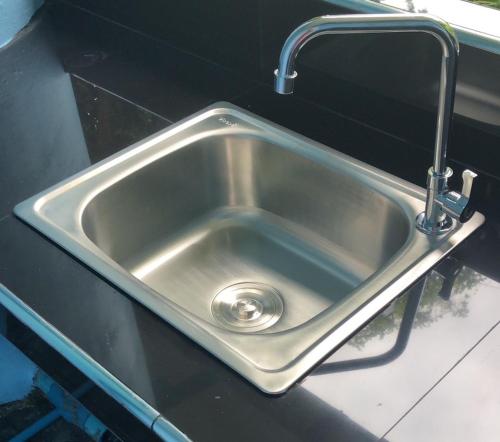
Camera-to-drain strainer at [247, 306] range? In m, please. ~1.78 meters
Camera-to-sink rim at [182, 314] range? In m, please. ~1.53 meters
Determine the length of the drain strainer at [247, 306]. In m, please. ~0.11 meters
